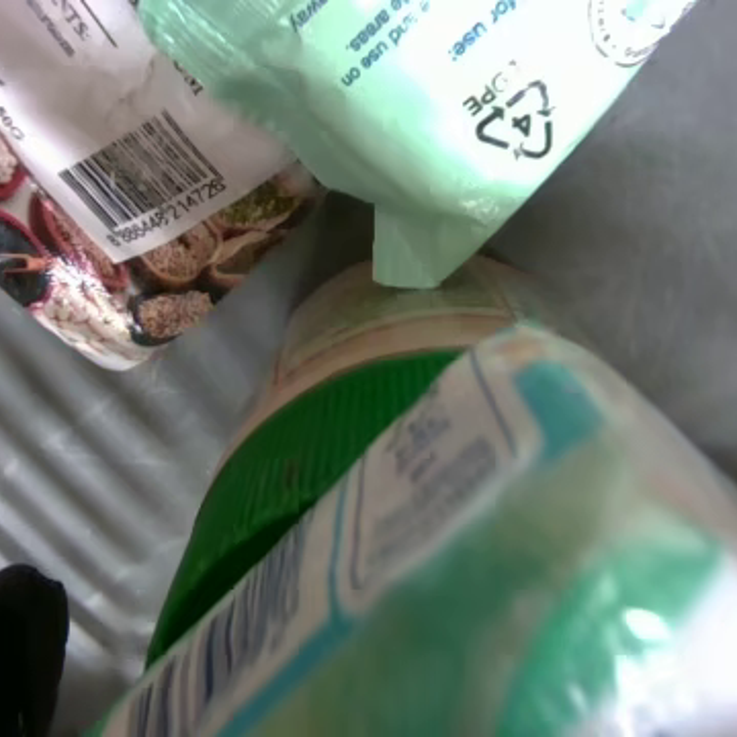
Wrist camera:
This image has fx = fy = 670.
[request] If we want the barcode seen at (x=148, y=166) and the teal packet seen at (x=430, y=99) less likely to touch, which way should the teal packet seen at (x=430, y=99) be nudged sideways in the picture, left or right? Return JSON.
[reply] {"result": "right"}
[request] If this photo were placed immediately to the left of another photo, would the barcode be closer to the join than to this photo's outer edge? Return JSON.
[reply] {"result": "no"}
